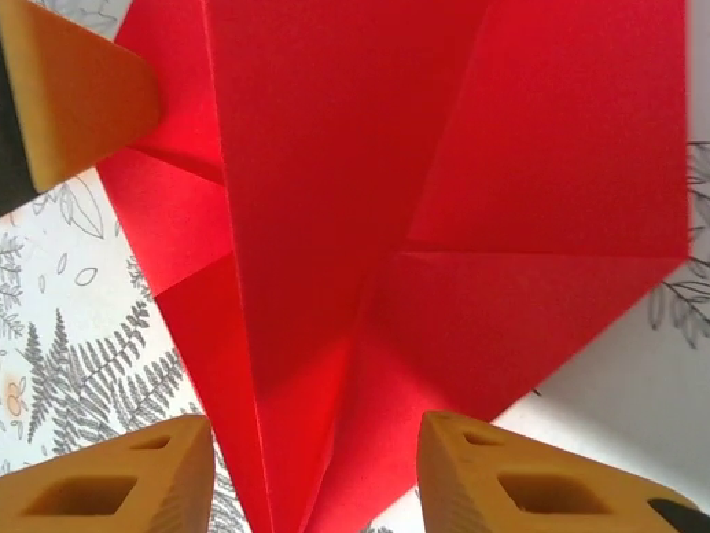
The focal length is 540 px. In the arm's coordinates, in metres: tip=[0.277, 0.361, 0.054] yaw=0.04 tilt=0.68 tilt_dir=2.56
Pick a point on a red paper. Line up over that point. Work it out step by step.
Red paper: pixel (404, 188)
Spot straight below the gripper: (384, 394)
Gap right in the picture ≈ 0.006 m
Gap up in the picture ≈ 0.043 m
Picture right, in the arm's axes = (cos(yaw), sin(yaw)) = (cos(0.04), sin(0.04)) = (0.999, 0.040)
Picture up, in the arm's axes = (-sin(yaw), cos(yaw)) = (-0.040, 0.999)
Move = gap right × picture right + gap up × picture up = 0.006 × (0.999, 0.040) + 0.043 × (-0.040, 0.999) = (0.004, 0.043) m
Goal = tip + move = (0.277, 0.361) + (0.004, 0.043) = (0.281, 0.404) m
Distance to move = √(0.004² + 0.043²) = 0.043 m
Lined up before the move (within 0.02 m)? 0.043 ≥ 0.02, so no
